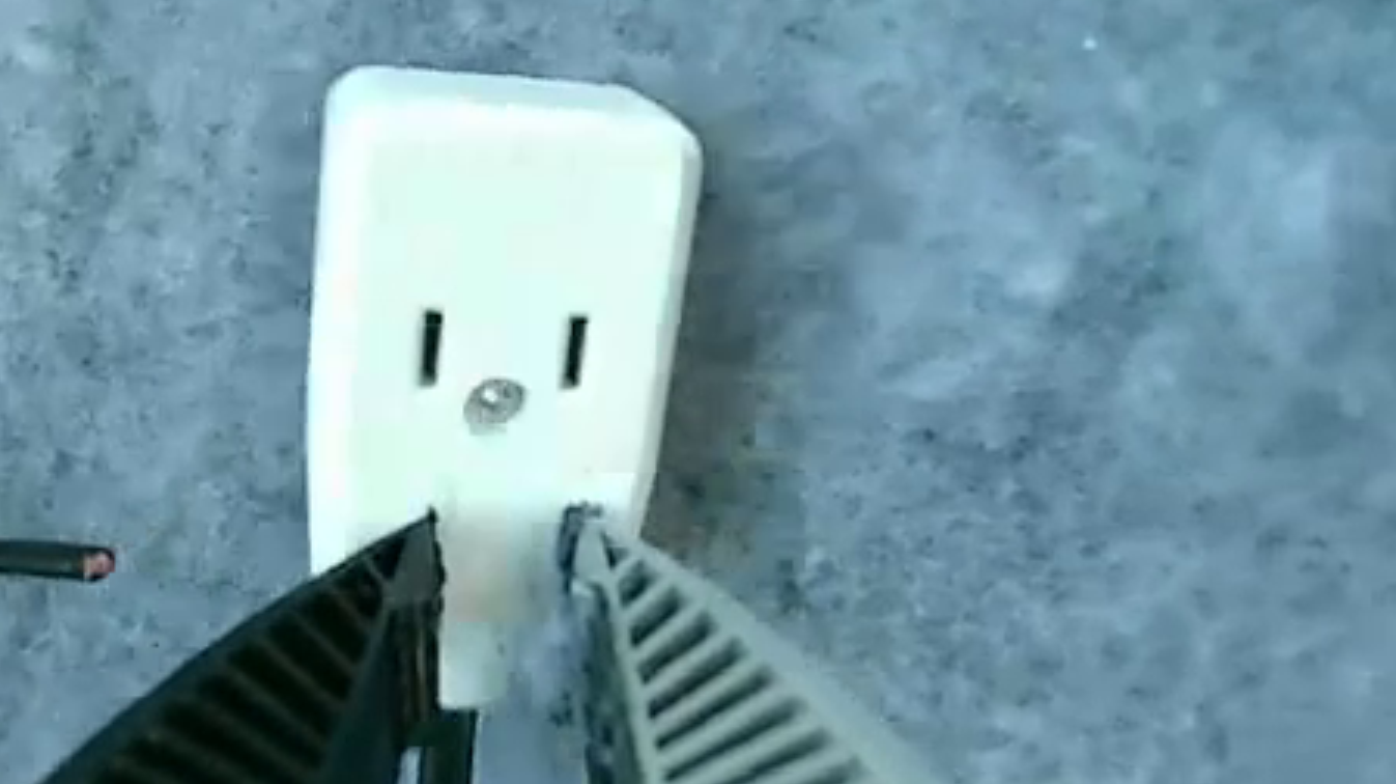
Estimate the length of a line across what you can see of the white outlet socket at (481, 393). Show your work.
Actual span ≈ 2.8 cm
Edge pixels: (305, 380), (662, 407)
Apparent span = √((662 - 305)² + (407 - 380)²) = 358 px
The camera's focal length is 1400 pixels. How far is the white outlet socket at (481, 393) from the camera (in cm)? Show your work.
Depth = focal length × actual span / apparent span = 1400 × 2.8 / 358 = 10.9 cm
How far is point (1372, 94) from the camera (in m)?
0.10
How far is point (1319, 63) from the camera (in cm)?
9.7
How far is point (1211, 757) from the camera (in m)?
0.12
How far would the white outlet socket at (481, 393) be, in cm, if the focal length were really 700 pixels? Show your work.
Depth = focal length × actual span / apparent span = 700 × 2.8 / 358 = 5.5 cm
